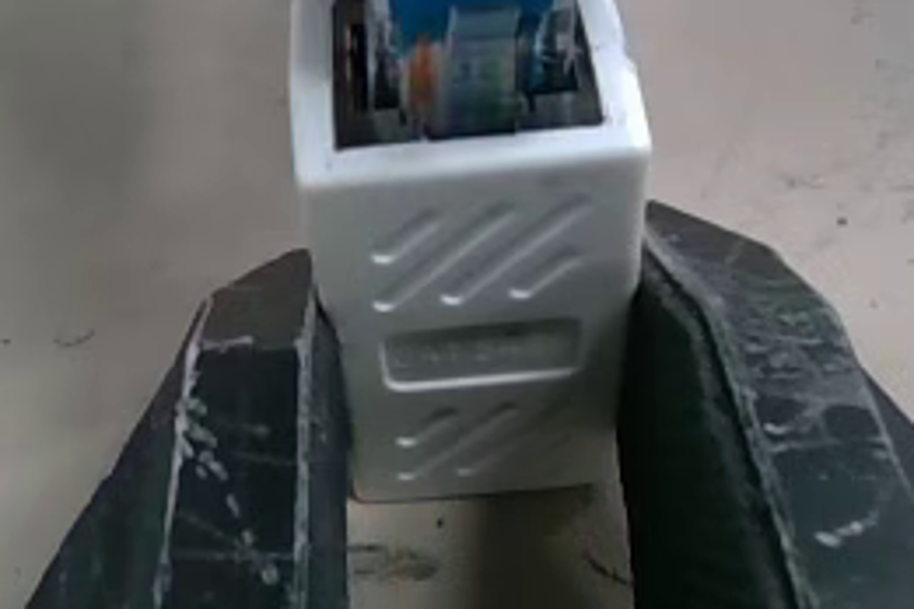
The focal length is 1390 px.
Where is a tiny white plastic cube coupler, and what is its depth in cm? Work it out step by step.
Position in the image: (481, 253)
Endpoints: (313, 250), (640, 221)
Size in pixels = √((640 − 313)² + (250 − 221)²) = 328 px
Physical size ≈ 1.9 cm
Distance = focal length × physical size / size in pixels = 1390 × 1.9 / 328 = 8.1 cm
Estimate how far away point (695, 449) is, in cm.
7.3
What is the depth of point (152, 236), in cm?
11.4
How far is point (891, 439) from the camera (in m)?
0.068
